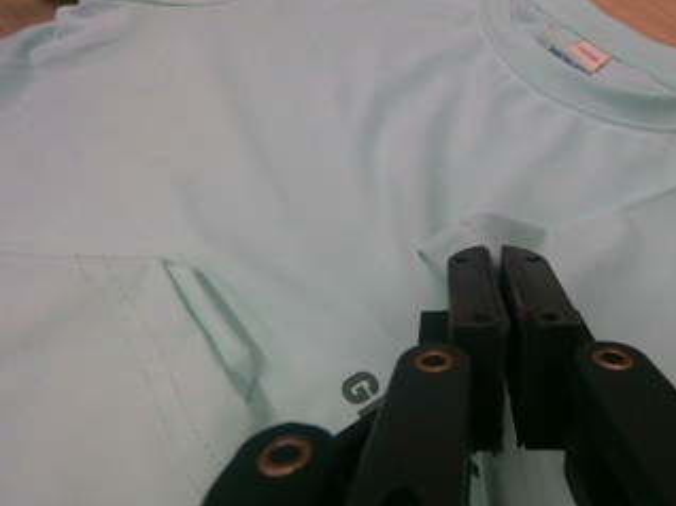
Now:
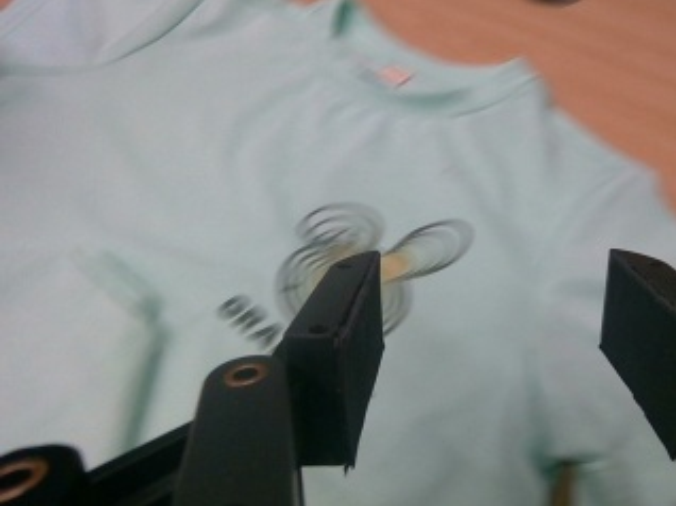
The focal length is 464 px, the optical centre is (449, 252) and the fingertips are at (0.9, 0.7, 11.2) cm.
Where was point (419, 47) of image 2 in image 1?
[623, 21]
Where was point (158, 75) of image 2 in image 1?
[287, 20]
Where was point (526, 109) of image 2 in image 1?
out of view
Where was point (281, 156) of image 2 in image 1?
[434, 157]
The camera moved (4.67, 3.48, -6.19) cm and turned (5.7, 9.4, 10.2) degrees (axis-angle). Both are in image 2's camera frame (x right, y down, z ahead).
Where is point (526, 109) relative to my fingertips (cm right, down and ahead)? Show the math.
Same point in image 1: out of view, so can't triangulate
Depth ≈ 26.5 cm
Right of the camera = (x − centre x) × depth / focal length = (526 − 449) × 26.5 / 464 = 4.4 cm
Down from the camera = (y − centre y) × depth / focal length = (109 − 252) × 26.5 / 464 = -8.2 cm
From the fingertips = (right, down, depth) − fingertips = (4.4, -8.2, 26.5) − (0.9, 0.7, 11.2) = (3.5, -8.9, 15.3) cm
Would the fingertips close on that exact spot? no
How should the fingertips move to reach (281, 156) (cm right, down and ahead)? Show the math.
Same point in image 1: (434, 157)
Lens distortion: small
Without the rotation = (434, 157) rotated by (-5.7, -9.4, -10.2) degrees = (345, 214)
Parallax in x = 345 − 281 = 64 px
Pixels from centre = 345 − 449 = -104 px
Depth = (focal length × move right − pixels from centre × move ahead) / parallax = (464 × 4.67 − (-104) × (-6.19)) / 64 = (2166.88 − 643.76) / 64 = 1523.12 / 64 = 23.8 cm
Right of the camera = (x − centre x) × depth / focal length = (281 − 449) × 23.8 / 464 = -8.6 cm
Down from the camera = (y − centre y) × depth / focal length = (156 − 252) × 23.8 / 464 = -4.9 cm
From the fingertips = (right, down, depth) − fingertips = (-8.6, -4.9, 23.8) − (0.9, 0.7, 11.2) = (-9.5, -5.6, 12.6) cm
Would the fingertips close on that exact spot? no
